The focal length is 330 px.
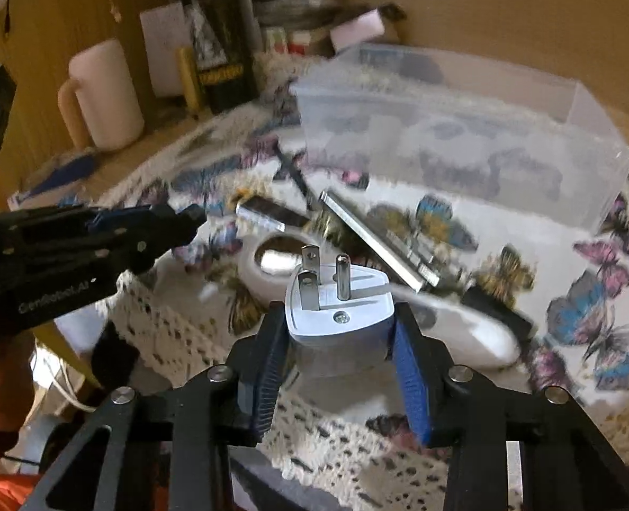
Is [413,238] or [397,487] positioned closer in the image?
[397,487]

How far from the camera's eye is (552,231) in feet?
0.632

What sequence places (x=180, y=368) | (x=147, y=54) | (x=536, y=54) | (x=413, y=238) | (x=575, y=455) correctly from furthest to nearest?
(x=147, y=54) → (x=536, y=54) → (x=413, y=238) → (x=180, y=368) → (x=575, y=455)

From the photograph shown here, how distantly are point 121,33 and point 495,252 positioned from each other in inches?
20.85

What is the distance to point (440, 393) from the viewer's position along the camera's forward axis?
0.070 m

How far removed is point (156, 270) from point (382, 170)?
0.595ft

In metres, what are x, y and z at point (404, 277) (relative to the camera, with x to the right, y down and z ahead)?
(0.049, 0.012, 0.174)

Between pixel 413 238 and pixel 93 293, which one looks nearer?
pixel 93 293

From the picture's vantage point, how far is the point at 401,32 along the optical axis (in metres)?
0.365

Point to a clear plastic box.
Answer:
(451, 136)

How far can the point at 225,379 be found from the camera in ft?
0.250

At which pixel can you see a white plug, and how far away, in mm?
(340, 301), 112 mm

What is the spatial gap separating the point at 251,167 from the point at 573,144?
0.837 feet

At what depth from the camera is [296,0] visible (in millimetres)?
314

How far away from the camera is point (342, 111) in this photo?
21.7 cm

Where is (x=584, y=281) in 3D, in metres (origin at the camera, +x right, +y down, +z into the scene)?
(0.175, 0.021, 0.160)

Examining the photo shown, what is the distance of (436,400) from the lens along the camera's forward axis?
6.8cm

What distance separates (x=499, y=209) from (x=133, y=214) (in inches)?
9.62

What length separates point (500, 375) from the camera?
136 mm
